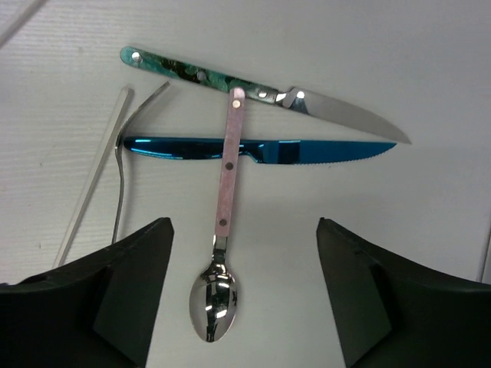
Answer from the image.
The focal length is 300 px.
Question: Which way to the teal-handled knife at (299,100) from the tool tip, left or right?
Answer: right

Question: From the tips of the fingers, how far forward along the approach axis is the silver-bowled spoon at (213,291)? Give it in inches. Leave out the unit.
Answer: 0.6

Question: Relative to where the hand is now, is the blue knife at (285,152) left or right?
Answer: right

